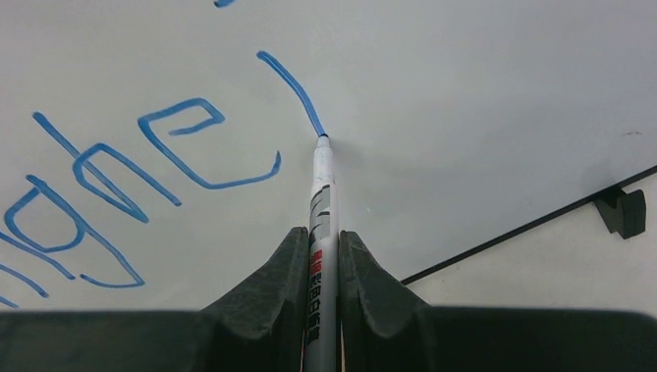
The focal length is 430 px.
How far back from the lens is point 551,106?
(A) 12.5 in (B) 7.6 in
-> B
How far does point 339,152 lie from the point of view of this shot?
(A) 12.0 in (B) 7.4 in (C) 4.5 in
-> B
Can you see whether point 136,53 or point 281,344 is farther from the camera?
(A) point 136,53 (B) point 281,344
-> A
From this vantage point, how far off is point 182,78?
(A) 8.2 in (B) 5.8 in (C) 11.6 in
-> B
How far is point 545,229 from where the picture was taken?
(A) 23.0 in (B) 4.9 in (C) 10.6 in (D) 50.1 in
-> C
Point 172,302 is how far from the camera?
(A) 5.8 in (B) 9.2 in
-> B
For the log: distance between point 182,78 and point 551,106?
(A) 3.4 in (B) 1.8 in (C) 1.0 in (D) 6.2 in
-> D
